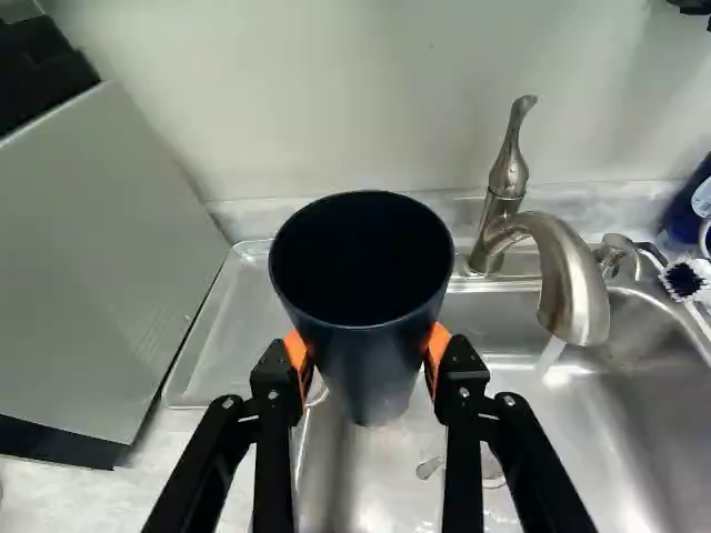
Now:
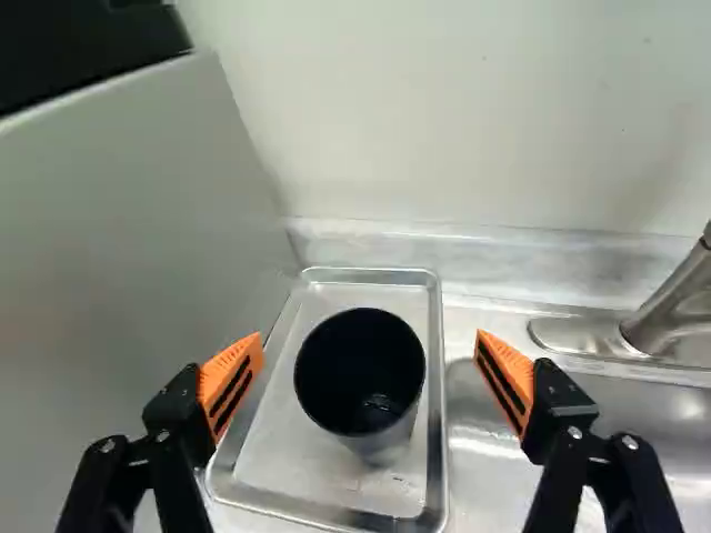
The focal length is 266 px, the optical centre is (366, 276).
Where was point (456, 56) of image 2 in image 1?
[305, 67]
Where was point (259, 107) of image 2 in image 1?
[167, 113]
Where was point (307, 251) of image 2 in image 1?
[233, 229]
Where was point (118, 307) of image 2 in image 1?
[73, 269]
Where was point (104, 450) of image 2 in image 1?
on the gripper
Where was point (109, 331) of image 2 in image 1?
[70, 285]
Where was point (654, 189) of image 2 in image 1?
[474, 153]
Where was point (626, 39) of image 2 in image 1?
[416, 47]
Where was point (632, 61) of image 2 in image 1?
[426, 63]
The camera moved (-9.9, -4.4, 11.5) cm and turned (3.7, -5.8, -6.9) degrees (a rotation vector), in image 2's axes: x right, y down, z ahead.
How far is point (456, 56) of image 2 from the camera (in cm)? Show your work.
In image 1: (305, 67)
Lens distortion: small
With the camera's turn undone = (305, 67) rotated by (-3.7, 5.8, 6.9) degrees = (358, 92)
Shift in x = 358 - 456 = -98 px
Pixels from centre = 358 - 366 = -8 px
Depth = (focal length * move right - pixels from centre * move ahead) / shift = (266 * (-9.9) - (-8) * 11.5) / (-98) = (-2633.4 - (-92)) / (-98) = -2541.4 / (-98) = 25.9 cm
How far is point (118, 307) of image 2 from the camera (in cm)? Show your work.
In image 1: (73, 269)
Lens distortion: too large to triangulate
Depth: about 17.7 cm
